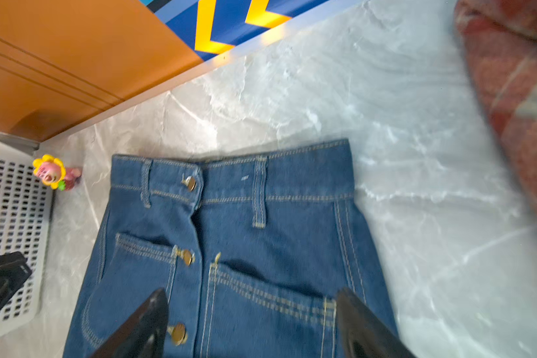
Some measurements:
Straight-line distance, the white perforated basket @ (4, 226) to the waistband @ (308, 173): 512mm.
The camera is separated from the small yellow flower toy by 398mm.
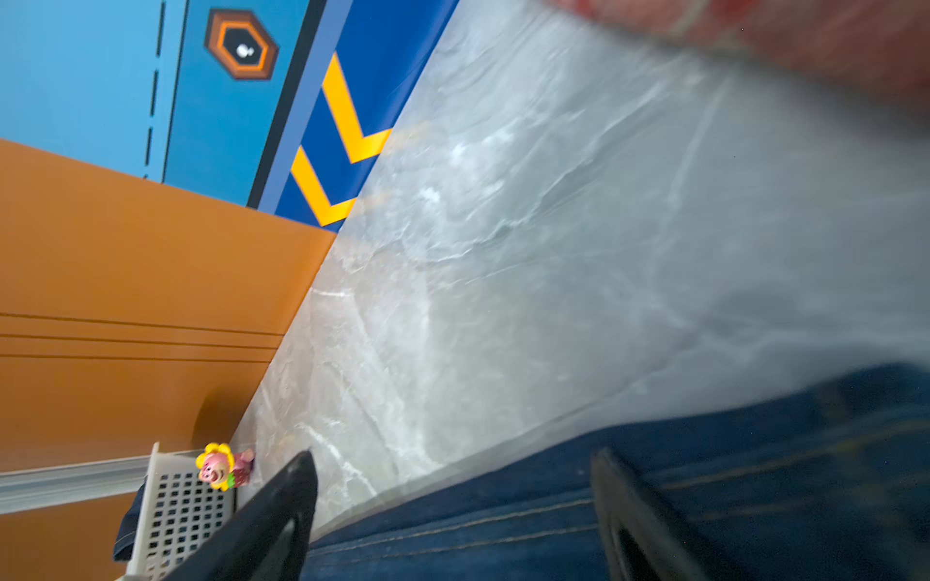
Straight-line distance, the white perforated basket @ (185, 509) to the small yellow flower toy @ (224, 466): 82mm.
The camera is separated from the small yellow flower toy by 423mm.
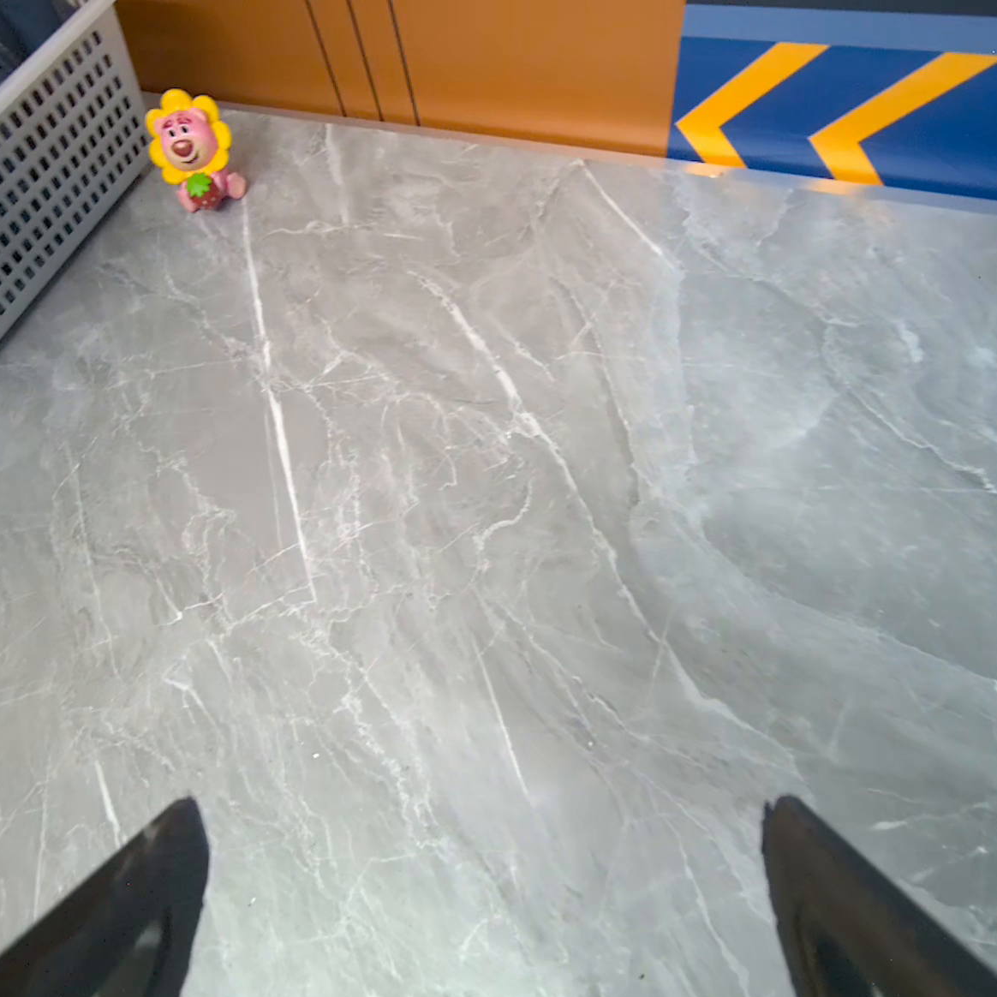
The camera is separated from the small yellow flower toy by 392mm.
